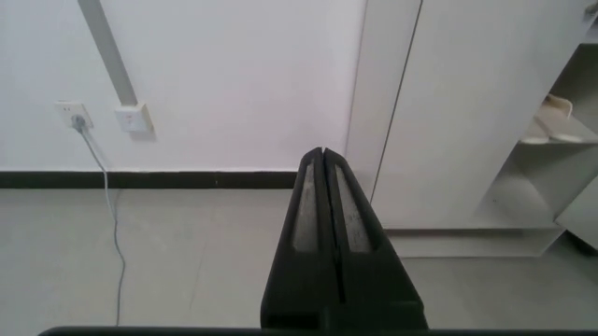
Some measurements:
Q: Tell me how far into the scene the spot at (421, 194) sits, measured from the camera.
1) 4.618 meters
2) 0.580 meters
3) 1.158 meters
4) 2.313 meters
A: 2) 0.580 meters
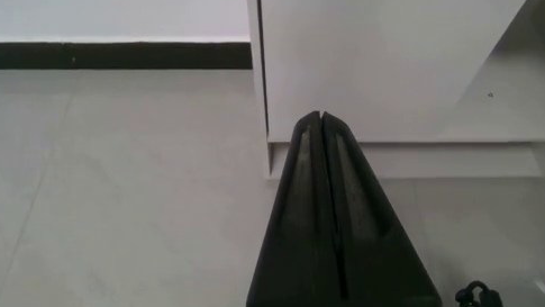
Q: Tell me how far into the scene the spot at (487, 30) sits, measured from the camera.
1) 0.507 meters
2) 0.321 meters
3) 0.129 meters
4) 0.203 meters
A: 2) 0.321 meters
